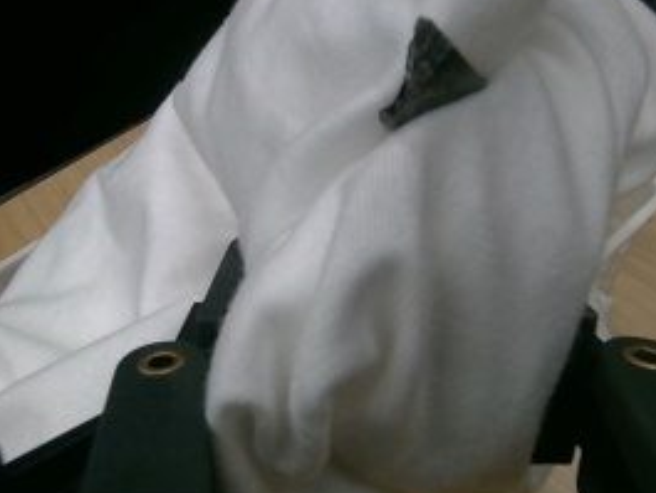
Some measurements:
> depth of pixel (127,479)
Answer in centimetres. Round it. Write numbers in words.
five centimetres
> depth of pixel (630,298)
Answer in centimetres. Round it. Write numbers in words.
thirty centimetres
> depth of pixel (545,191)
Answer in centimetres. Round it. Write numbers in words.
six centimetres
